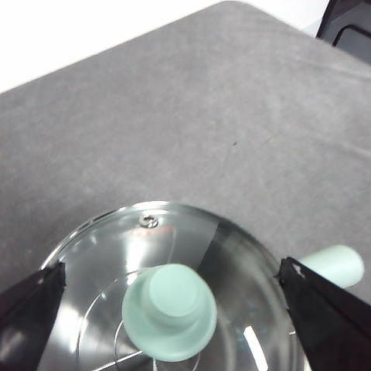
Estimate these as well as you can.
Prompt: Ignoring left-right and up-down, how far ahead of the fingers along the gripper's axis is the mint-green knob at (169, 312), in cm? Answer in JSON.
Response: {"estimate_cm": 2.8}

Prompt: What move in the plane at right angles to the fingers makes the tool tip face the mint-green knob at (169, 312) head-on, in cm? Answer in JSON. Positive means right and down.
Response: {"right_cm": -0.3, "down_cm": 4.2}

